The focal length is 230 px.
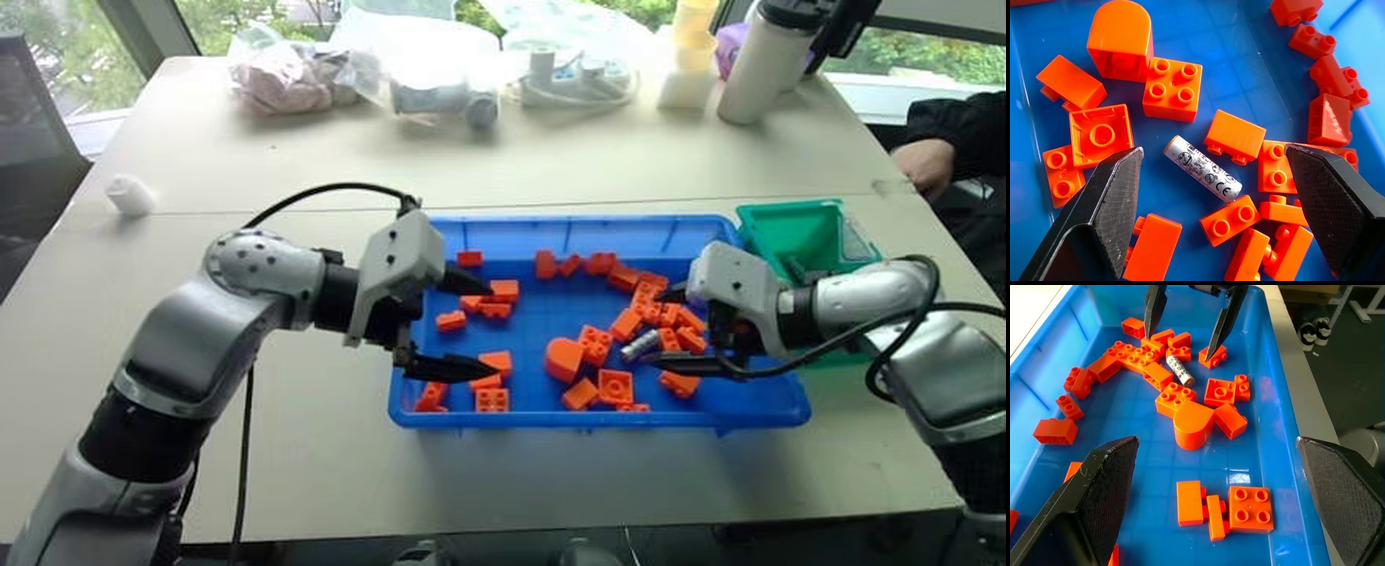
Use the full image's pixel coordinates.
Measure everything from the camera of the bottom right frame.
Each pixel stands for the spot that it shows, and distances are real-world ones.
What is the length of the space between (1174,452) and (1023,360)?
15.2 centimetres

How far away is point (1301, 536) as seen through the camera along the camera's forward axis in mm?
126

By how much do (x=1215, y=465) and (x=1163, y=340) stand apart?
0.17 meters

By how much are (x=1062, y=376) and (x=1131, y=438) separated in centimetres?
19.5

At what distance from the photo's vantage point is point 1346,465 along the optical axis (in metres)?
0.07

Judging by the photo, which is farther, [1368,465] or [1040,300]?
[1040,300]

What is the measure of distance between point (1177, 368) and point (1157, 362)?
0.119ft

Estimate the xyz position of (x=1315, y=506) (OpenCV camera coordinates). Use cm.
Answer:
(4.3, 2.9, 8.3)

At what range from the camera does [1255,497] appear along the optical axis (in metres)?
0.17

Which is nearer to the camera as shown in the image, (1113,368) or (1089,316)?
(1113,368)

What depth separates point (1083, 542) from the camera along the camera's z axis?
6.0 cm

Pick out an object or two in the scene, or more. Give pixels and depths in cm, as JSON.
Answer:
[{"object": "battery", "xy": [1180, 370], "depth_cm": 25.2}]

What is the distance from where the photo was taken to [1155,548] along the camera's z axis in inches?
6.63

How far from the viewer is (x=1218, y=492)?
0.19 m

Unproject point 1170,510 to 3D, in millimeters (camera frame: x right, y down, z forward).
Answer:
(-20, 67, 184)

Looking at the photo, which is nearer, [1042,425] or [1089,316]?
[1042,425]

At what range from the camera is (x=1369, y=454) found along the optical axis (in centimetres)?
32.3

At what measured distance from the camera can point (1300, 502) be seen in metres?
0.13
